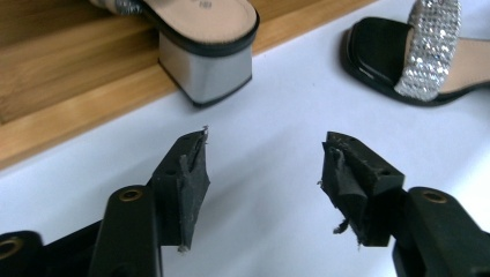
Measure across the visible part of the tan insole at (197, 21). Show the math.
True size ≈ 4.7 cm
Opposite edges: (164, 21), (254, 21)
Size in pixels = 254 − 164 = 90 px
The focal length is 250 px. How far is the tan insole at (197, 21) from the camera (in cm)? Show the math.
Distance from the camera = focal length × true size / size in pixels = 250 × 4.7 / 90 = 13.1 cm
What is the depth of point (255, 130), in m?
0.177
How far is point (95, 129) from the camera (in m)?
0.158
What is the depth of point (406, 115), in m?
0.210
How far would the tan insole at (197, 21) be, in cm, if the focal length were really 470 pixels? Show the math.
Distance from the camera = focal length × true size / size in pixels = 470 × 4.7 / 90 = 24.5 cm
